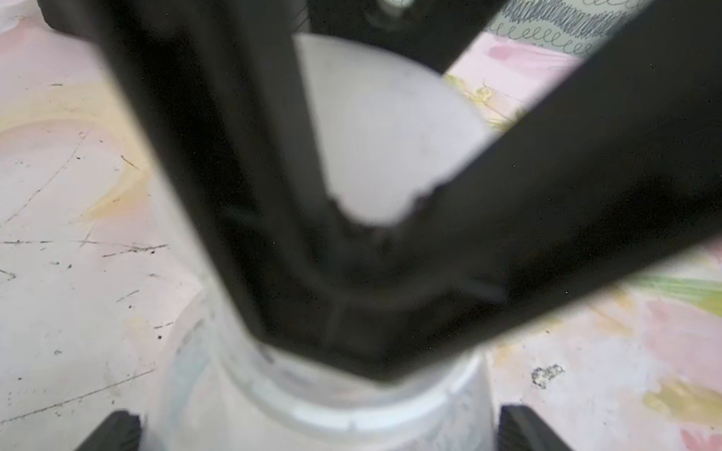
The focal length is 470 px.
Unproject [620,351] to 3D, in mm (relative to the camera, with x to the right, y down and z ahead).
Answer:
(129, 57, 260)

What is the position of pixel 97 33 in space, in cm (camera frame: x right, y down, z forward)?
(-1.3, -0.9, 2.1)

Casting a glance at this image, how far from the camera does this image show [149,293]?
241mm

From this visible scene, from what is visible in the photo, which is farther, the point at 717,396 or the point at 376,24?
the point at 717,396

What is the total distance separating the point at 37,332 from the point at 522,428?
221mm

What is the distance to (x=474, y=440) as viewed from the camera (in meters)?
0.09

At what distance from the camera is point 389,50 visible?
71 millimetres

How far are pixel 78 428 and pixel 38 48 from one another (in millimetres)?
333

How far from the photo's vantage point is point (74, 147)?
30.3 cm

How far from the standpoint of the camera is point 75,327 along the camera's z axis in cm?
22.3

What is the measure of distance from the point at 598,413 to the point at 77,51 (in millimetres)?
444

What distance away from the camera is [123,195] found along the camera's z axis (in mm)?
281

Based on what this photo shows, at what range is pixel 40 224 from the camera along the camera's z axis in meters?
0.26

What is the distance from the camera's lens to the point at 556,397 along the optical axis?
0.782ft

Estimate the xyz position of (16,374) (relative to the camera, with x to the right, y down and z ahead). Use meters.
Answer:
(-0.152, 0.061, 0.205)

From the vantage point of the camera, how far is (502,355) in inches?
9.79

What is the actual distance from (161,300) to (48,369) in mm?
54

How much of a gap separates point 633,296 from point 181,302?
24.6cm

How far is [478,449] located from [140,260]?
0.21 meters
